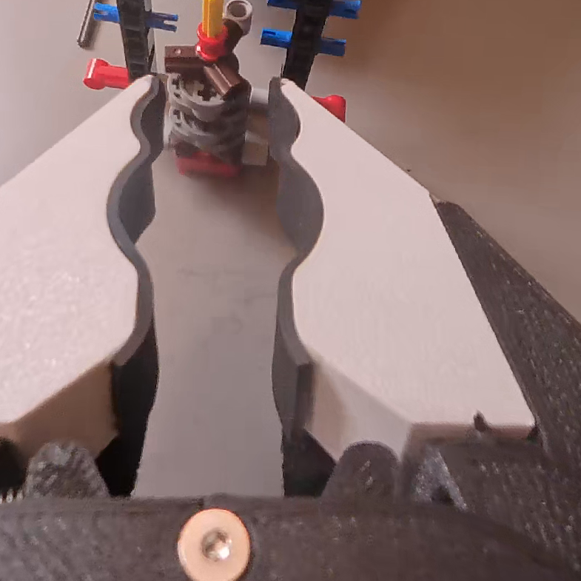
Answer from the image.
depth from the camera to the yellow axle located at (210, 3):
5 in
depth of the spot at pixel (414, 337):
3 in
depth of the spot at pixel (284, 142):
5 in
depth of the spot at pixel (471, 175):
9 in
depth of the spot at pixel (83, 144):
4 in
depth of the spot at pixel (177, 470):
7 in
